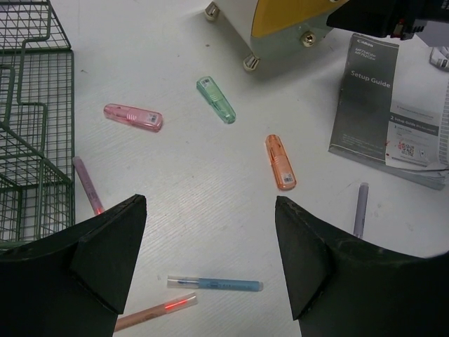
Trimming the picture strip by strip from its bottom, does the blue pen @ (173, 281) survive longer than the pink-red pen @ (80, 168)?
No.
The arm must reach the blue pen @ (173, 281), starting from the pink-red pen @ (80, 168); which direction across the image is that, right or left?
Right.
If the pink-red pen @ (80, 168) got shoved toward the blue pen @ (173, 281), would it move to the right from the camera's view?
Yes.
